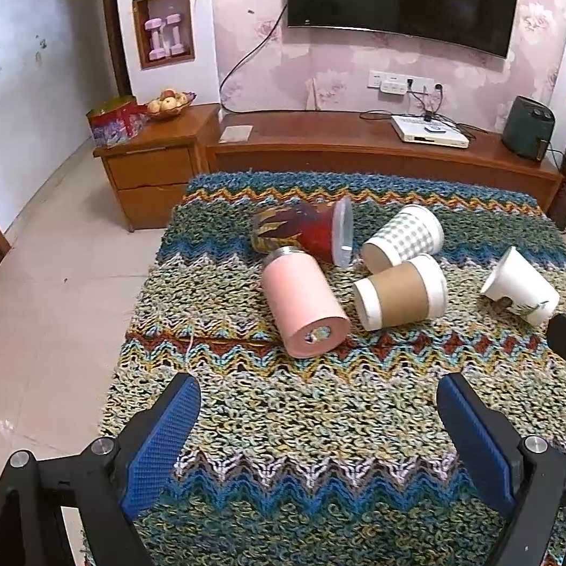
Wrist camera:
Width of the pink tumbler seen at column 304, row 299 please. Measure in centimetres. 6.2 cm
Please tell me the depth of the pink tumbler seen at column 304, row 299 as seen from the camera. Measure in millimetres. 299 mm
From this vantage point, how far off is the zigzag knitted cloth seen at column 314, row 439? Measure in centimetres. 27.7 cm
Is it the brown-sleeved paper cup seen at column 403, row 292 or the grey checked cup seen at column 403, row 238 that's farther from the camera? the grey checked cup
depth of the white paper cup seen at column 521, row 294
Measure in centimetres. 32.7 cm
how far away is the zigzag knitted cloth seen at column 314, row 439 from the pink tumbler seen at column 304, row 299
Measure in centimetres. 12.9 cm
